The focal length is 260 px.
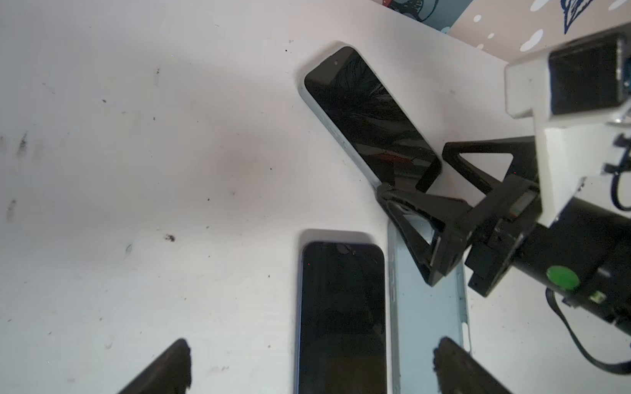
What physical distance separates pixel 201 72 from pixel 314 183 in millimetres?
120

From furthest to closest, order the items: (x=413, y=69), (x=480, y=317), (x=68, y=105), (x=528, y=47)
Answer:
1. (x=528, y=47)
2. (x=413, y=69)
3. (x=480, y=317)
4. (x=68, y=105)

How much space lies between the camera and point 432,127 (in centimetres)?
28.1

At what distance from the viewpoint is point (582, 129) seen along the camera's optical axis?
14.1cm

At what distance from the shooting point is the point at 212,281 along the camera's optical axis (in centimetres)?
17.5

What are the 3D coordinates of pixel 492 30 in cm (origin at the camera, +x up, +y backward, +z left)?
(19.6, -33.4, -22.3)

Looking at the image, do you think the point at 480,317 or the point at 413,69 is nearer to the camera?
the point at 480,317

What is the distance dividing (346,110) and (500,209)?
0.449ft

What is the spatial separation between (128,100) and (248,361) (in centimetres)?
18.8

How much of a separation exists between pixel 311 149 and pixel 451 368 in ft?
0.57

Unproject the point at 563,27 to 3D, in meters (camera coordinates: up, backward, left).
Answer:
(0.196, -0.330, -0.308)

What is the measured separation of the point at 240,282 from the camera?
7.12 inches

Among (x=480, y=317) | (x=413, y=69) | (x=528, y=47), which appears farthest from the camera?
(x=528, y=47)

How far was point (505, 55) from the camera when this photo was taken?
1.196 ft

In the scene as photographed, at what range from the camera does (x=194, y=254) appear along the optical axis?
17.4 cm

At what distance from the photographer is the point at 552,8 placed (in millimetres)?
309

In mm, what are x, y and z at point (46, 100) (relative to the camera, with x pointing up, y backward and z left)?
(57, -164, 172)

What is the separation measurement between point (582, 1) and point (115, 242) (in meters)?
0.51

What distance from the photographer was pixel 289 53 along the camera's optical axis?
9.29 inches

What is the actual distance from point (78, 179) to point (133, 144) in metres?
0.04

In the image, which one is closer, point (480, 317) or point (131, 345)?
point (131, 345)

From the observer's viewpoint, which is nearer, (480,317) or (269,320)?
(269,320)

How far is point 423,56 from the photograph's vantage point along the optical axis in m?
0.30
